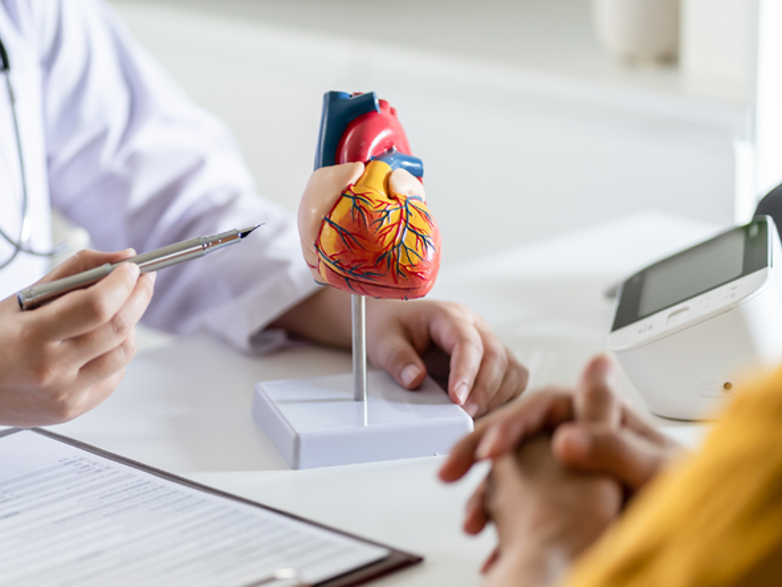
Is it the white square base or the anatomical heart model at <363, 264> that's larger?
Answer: The anatomical heart model
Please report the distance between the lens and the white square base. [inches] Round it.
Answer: 31 inches
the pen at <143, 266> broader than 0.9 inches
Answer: No
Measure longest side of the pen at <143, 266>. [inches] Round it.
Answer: 5 inches
